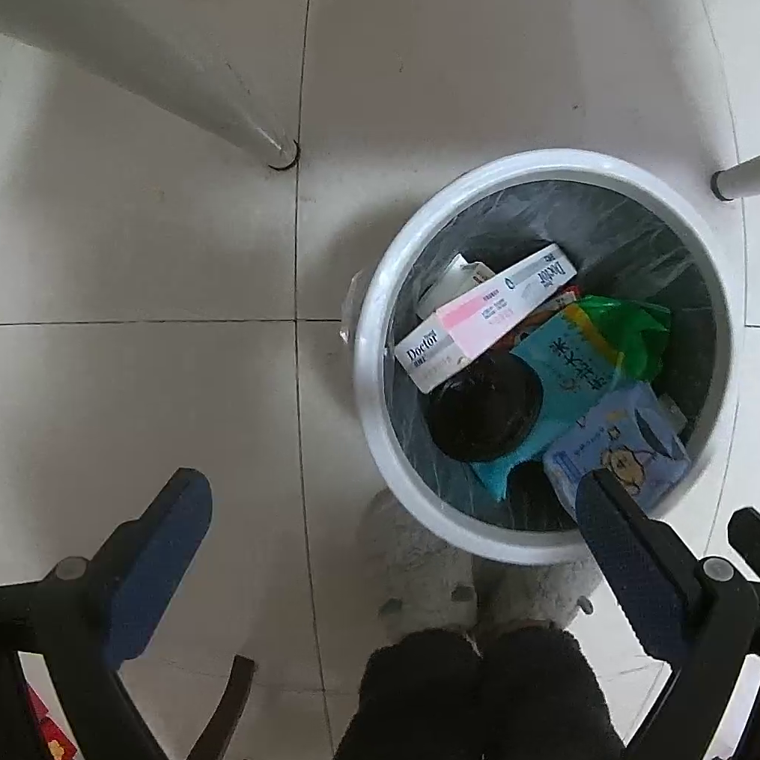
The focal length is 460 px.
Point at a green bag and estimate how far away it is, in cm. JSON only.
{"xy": [627, 319], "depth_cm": 31.2}
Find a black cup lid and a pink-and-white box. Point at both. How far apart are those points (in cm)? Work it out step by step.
Black cup lid: pixel (485, 409), depth ~ 29.2 cm
Pink-and-white box: pixel (485, 311), depth ~ 28.2 cm
Gap in the image plane ~ 6.3 cm
Depth gap = 29.2 - 28.2 = 1.0 cm
Total distance = sqrt(gap in the image plane**2 + depth gap**2) = sqrt(6.3**2 + 1.0**2) = 6.4 cm
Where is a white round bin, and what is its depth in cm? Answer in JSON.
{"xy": [537, 162], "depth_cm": 24.7}
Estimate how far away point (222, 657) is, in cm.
58.3
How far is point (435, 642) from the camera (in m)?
0.43
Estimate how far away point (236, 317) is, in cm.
52.7
